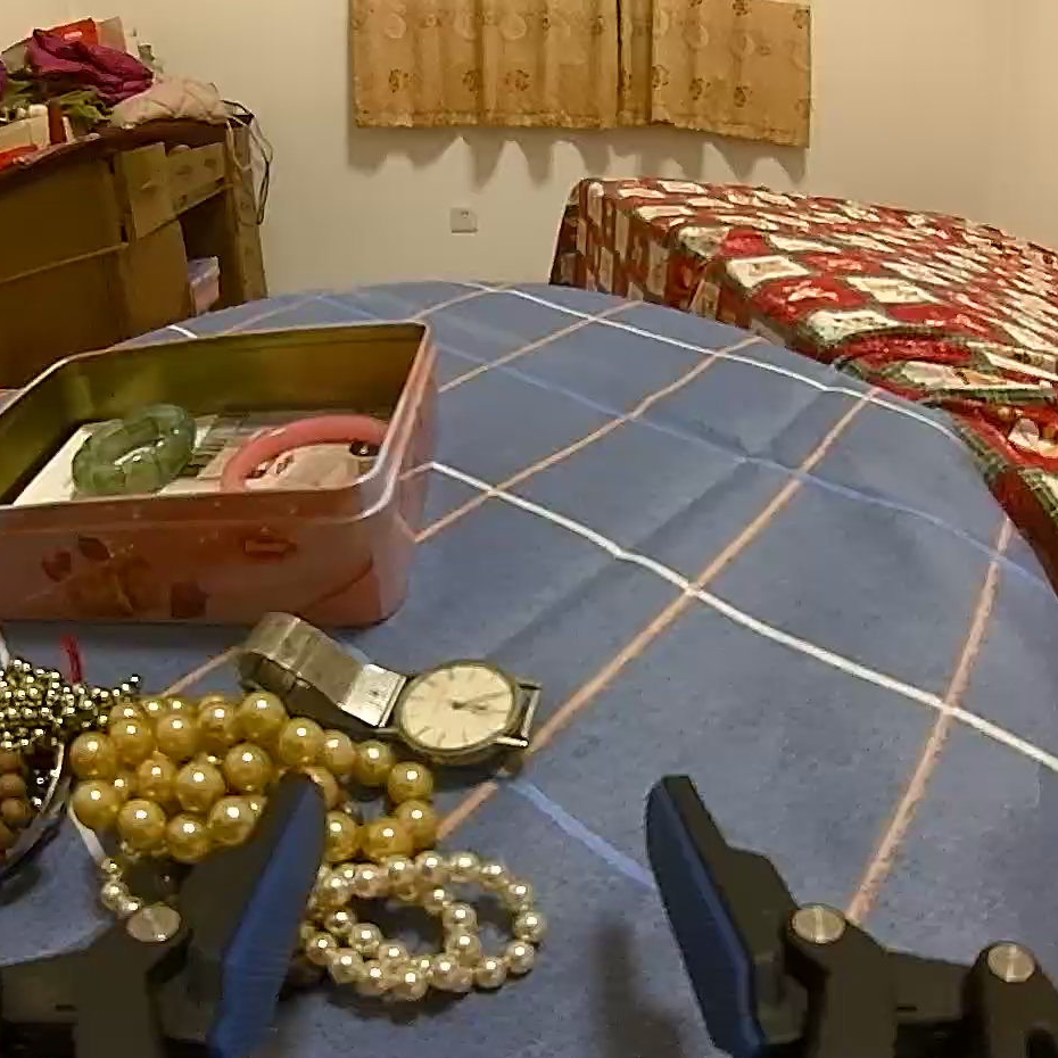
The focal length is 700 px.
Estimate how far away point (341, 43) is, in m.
1.59
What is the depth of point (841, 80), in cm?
163.9
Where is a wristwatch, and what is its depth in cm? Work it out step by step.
Location: (469, 711)
Edges: (239, 659), (530, 728)
Size in the image = sqrt((530 - 239)^2 + (728 - 659)^2) = 299 px
Actual size ≈ 7.7 cm
Distance = focal length * actual size / size in the image = 700 * 7.7 / 299 = 18.0 cm
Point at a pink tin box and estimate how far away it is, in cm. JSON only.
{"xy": [316, 552], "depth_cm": 19.3}
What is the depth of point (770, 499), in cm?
25.0
